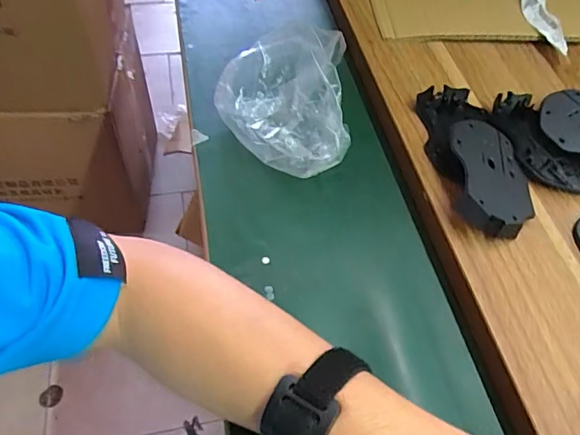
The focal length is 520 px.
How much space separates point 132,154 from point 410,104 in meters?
0.912

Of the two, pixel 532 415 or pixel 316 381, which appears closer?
pixel 316 381

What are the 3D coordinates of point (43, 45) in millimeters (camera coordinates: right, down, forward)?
(-393, -275, 842)

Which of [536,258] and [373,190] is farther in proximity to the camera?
[373,190]

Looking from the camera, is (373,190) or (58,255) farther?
(373,190)

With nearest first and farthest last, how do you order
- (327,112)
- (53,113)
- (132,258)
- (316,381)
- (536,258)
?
1. (316,381)
2. (132,258)
3. (536,258)
4. (327,112)
5. (53,113)

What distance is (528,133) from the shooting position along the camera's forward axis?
457 millimetres

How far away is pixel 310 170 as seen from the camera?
0.446 meters

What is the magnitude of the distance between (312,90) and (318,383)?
10.80 inches

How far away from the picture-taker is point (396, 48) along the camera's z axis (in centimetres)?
53.8

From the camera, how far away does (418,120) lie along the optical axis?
0.475 m

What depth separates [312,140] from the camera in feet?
1.500

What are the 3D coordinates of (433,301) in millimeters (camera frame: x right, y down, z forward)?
(106, 62, 383)

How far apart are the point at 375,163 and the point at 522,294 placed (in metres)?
0.167

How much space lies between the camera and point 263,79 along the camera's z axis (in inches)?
17.52

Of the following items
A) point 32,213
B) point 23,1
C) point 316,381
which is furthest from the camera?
point 23,1

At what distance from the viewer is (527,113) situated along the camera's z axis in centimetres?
47.6

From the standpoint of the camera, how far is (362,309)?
1.280ft

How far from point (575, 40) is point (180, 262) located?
0.491 m

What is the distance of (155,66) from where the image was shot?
64.75 inches

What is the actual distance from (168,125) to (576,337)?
1291mm

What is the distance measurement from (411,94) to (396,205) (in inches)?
5.03

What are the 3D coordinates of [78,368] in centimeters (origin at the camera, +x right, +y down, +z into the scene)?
(-44.4, 31.7, 111.8)
